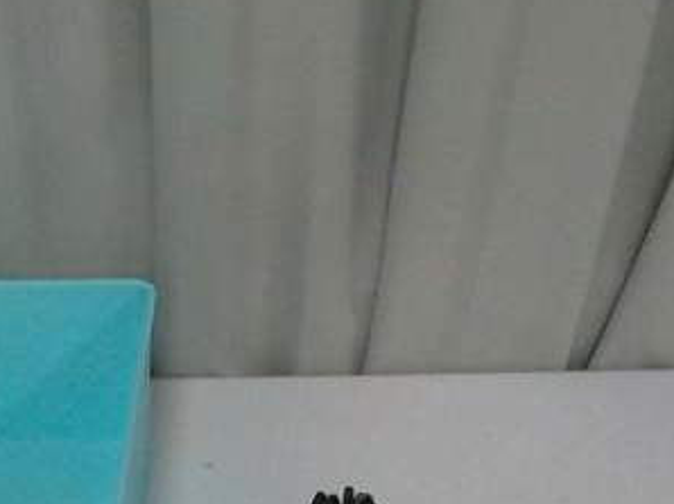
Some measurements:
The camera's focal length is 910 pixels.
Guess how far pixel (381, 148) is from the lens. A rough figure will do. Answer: 19 in
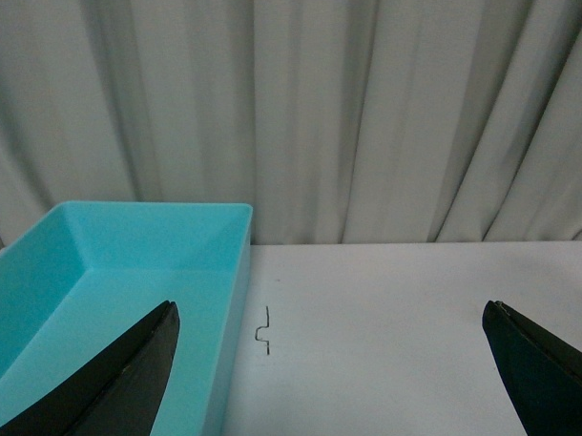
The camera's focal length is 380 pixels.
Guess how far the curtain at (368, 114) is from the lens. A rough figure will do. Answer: 17 in
